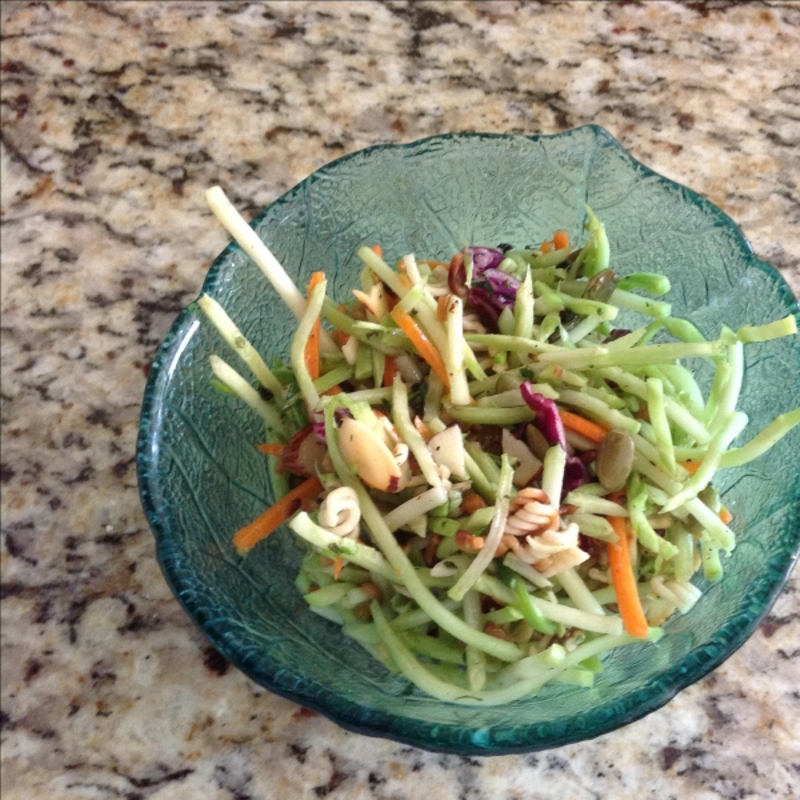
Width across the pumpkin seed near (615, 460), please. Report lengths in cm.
0.7 centimetres

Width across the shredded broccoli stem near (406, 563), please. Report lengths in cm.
0.3 centimetres

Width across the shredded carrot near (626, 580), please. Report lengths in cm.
0.5 centimetres

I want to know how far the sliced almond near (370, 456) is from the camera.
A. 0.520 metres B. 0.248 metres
B

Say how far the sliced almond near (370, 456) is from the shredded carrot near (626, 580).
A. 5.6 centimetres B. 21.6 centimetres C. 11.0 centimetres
A

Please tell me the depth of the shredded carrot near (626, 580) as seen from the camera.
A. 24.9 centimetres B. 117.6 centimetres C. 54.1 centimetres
A

